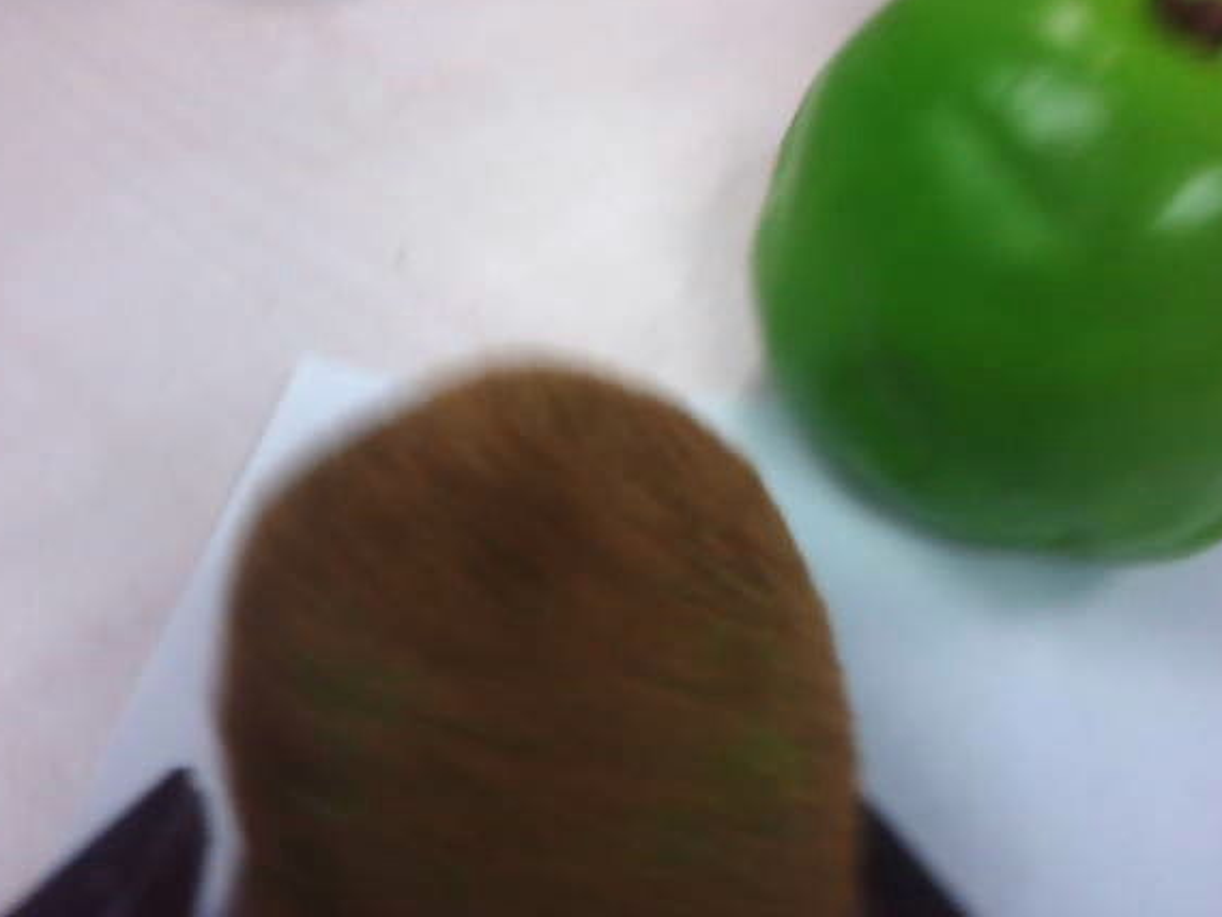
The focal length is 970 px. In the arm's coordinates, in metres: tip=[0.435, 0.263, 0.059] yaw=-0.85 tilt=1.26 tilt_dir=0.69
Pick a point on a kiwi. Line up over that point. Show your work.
Kiwi: pixel (535, 649)
Spot straight below the gripper: (509, 778)
Error right in the image ≈ 0.002 m
Error up in the image ≈ 0.006 m
Image right, in the arm's axes = (cos(yaw), sin(yaw)) = (cos(-0.85), sin(-0.85)) = (0.660, -0.751)
Image up, in the arm's axes = (-sin(yaw), cos(yaw)) = (0.751, 0.660)
Move = error right * image right + error up * image up = 0.002 * (0.660, -0.751) + 0.006 * (0.751, 0.660) = (0.006, 0.002) m
Goal = tip + move = (0.435, 0.263) + (0.006, 0.002) = (0.441, 0.265) m
Length of the move = sqrt(0.006^2 + 0.002^2) = 0.006 m
Lined up to begin with (within 0.02 m)? 0.006 < 0.02, so yes
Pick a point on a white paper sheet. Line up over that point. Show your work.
White paper sheet: pixel (1062, 746)
Spot straight below the gripper: (509, 778)
Error right in the image ≈ 0.065 m
Error up in the image ≈ 0.012 m
Image right, in the arm's axes = (cos(yaw), sin(yaw)) = (cos(-0.85), sin(-0.85)) = (0.660, -0.751)
Image up, in the arm's axes = (-sin(yaw), cos(yaw)) = (0.751, 0.660)
Move = error right * image right + error up * image up = 0.065 * (0.660, -0.751) + 0.012 * (0.751, 0.660) = (0.052, -0.041) m
Goal = tip + move = (0.435, 0.263) + (0.052, -0.041) = (0.487, 0.222) m
Length of the move = sqrt(0.052^2 + (-0.041)^2) = 0.066 m
Lined up to begin with (within 0.02 m)? 0.066 >= 0.02, so no
